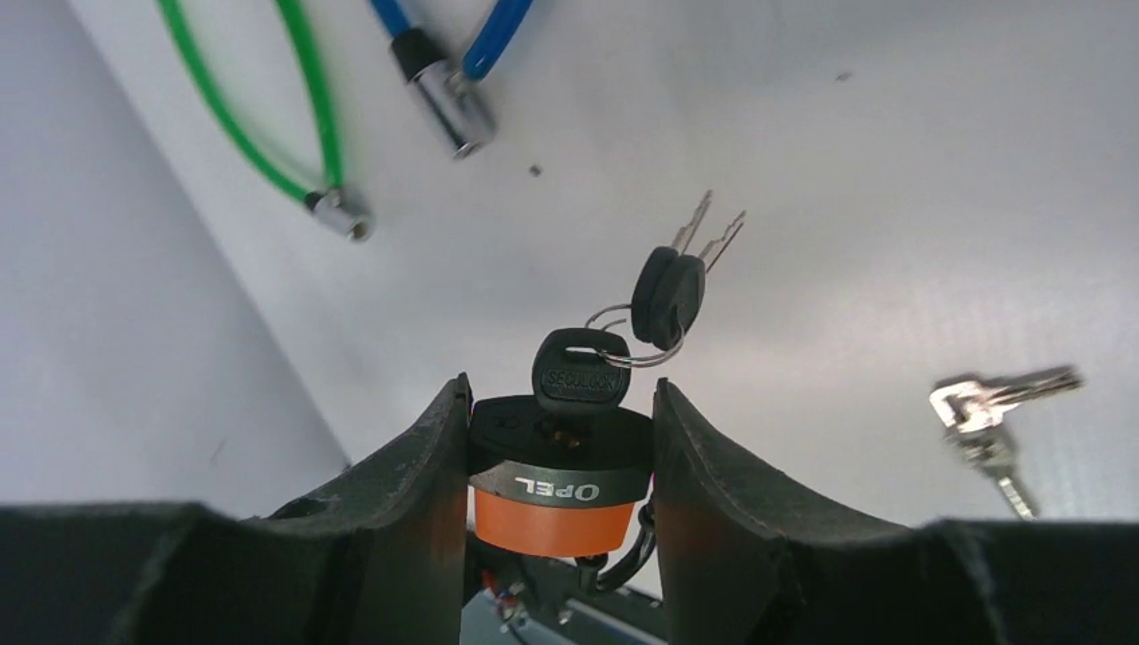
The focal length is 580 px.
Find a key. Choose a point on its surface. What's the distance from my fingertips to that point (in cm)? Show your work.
Where the fingertips would meet: pixel (568, 388), depth ≈ 14.9 cm
Key: pixel (579, 383), depth ≈ 13.5 cm
Forward = object depth - fingertip depth = 13.5 - 14.9 = -1.4 cm
Right of the fingertips ≈ 0.3 cm
Down from the fingertips ≈ -0.3 cm
Distance = √(forward² + right² + down²) = √((-1.4)² + 0.3² + (-0.3)²) = 1.5 cm
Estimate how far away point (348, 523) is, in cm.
6.2
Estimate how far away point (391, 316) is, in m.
0.464
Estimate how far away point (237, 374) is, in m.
0.740
